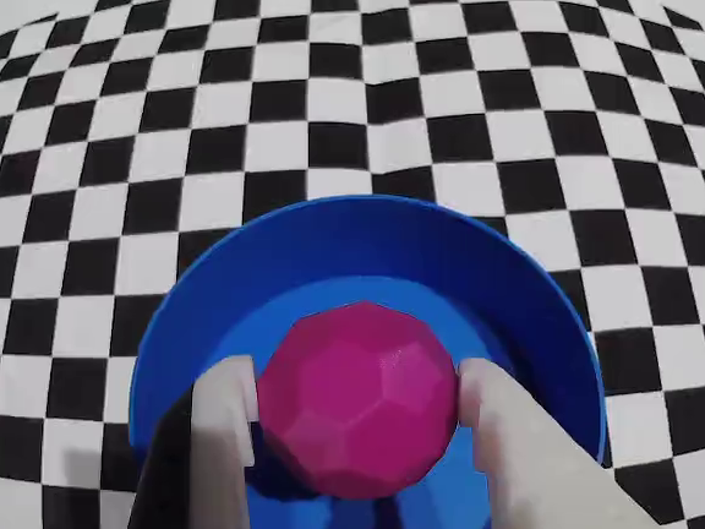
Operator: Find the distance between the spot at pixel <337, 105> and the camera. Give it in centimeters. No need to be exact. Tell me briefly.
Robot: Approximately 22 centimeters.
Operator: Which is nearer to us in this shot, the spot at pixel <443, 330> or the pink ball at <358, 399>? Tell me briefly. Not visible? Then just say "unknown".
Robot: Going with the pink ball at <358, 399>.
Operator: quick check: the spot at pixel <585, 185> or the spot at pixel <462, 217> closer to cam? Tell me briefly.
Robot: The spot at pixel <462, 217> is closer to the camera.
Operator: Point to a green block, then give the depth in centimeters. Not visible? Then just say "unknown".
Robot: unknown
